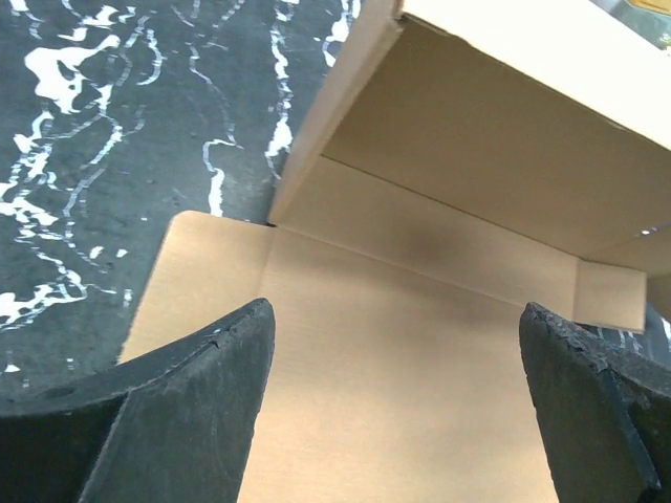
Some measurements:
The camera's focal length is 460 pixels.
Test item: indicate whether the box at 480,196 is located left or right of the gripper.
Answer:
Looks like right.
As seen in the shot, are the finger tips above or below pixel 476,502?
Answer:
In the shot, the finger tips are above pixel 476,502.
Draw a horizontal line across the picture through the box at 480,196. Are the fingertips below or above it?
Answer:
The fingertips appear below the box at 480,196 in the picture.
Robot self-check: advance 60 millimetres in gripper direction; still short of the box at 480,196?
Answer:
yes
